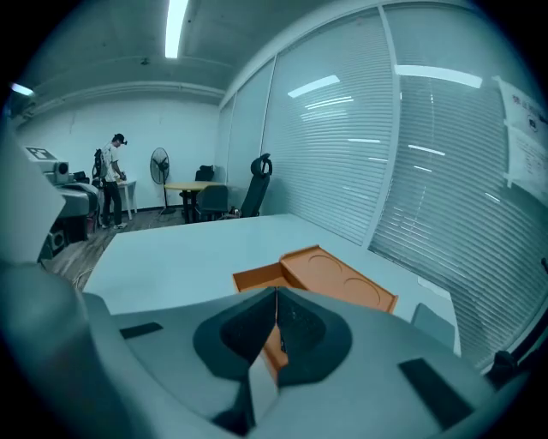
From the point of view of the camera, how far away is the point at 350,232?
0.63m

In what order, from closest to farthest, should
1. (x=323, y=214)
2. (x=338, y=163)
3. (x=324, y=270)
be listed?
(x=324, y=270), (x=338, y=163), (x=323, y=214)

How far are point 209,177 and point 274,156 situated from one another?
2.37m

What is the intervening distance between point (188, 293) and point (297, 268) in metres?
0.25

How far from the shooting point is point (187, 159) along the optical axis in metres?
2.47

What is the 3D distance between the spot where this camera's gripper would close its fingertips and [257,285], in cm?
21.5

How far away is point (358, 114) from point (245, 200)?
1041 mm

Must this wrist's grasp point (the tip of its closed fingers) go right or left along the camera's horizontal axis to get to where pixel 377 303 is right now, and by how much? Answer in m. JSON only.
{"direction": "right", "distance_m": 0.205}

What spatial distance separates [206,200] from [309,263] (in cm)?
156.1

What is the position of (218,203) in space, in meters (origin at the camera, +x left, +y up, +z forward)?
(0.761, 0.257, 1.652)

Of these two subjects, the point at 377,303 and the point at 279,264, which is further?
the point at 279,264

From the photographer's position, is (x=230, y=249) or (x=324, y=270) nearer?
(x=324, y=270)

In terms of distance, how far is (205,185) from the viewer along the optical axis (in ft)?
5.99

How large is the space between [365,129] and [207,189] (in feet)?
5.30

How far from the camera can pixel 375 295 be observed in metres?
0.20

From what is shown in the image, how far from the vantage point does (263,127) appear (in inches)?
42.98

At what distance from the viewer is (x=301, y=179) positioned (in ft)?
2.79

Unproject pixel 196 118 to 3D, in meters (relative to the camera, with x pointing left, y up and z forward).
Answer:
(1.783, 2.357, 2.189)

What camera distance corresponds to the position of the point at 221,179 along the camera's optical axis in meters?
2.37

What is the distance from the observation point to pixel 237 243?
18.55 inches

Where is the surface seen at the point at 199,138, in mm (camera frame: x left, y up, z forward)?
(1754, 1942, 2416)

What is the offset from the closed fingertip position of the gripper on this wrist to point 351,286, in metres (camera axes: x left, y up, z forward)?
(-0.167, -0.081, 0.125)

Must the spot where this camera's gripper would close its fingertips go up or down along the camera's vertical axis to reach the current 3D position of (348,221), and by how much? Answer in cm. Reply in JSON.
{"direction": "up", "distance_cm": 5.8}

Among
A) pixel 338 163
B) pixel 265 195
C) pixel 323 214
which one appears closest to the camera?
pixel 338 163

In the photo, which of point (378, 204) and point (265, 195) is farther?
point (265, 195)

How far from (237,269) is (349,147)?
74.9 cm

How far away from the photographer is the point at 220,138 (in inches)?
89.67
